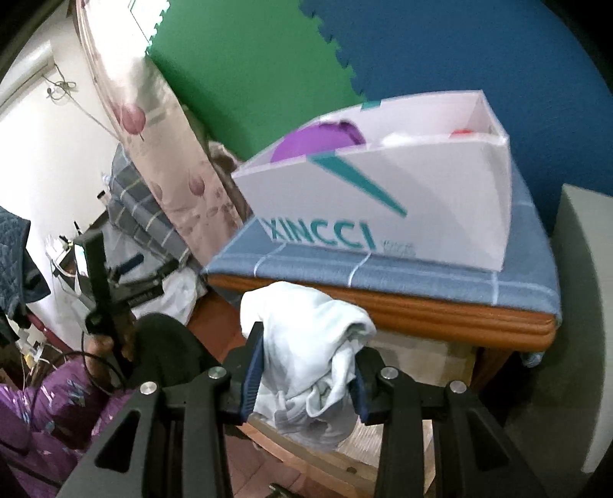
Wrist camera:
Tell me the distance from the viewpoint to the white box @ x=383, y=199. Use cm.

17.2

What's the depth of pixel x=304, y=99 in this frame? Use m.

0.499

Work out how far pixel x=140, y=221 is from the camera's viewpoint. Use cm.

85.9

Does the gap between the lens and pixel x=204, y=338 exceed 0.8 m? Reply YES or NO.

YES

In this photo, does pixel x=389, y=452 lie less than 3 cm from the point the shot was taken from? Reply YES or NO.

NO

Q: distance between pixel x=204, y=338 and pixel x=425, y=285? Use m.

1.066

